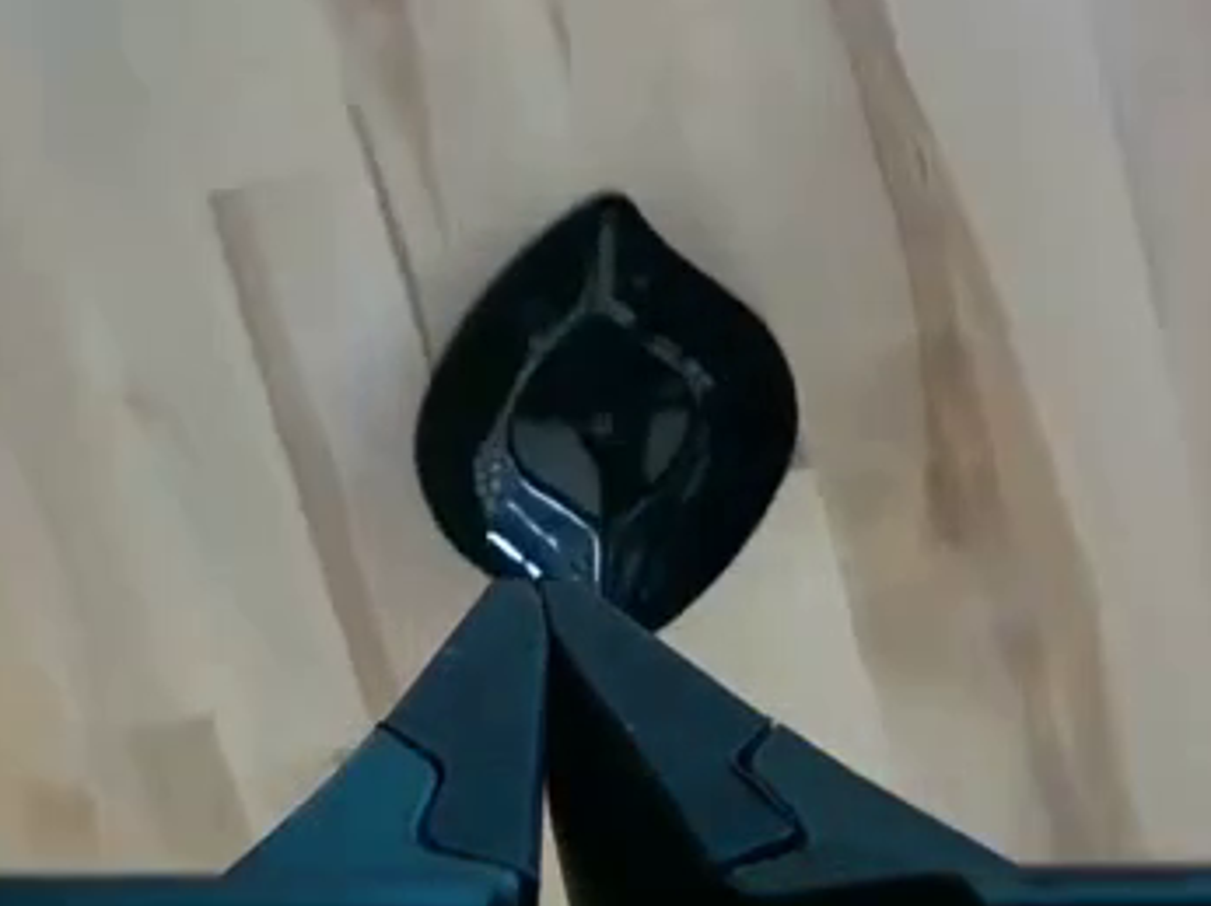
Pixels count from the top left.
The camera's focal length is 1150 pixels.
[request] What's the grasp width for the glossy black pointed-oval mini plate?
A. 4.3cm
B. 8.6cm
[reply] B
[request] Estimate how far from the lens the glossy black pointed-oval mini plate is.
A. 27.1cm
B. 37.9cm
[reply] A
